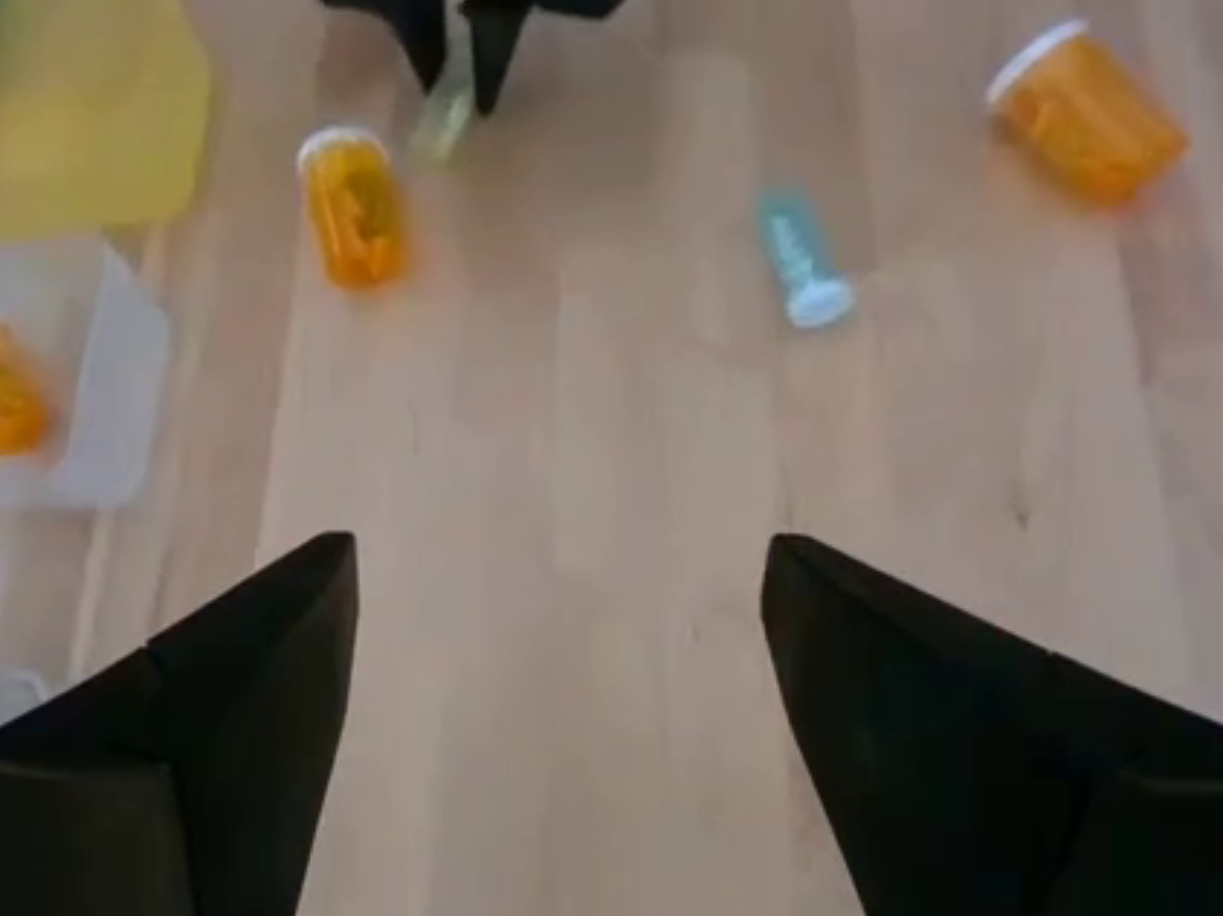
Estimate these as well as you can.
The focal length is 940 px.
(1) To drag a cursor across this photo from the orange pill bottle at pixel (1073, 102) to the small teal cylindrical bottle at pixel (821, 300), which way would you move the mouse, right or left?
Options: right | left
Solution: left
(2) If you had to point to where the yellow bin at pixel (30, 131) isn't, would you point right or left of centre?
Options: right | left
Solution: right
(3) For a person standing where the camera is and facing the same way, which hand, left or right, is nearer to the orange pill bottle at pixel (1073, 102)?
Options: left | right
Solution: right
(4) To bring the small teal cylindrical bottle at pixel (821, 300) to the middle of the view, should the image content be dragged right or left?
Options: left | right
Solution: left
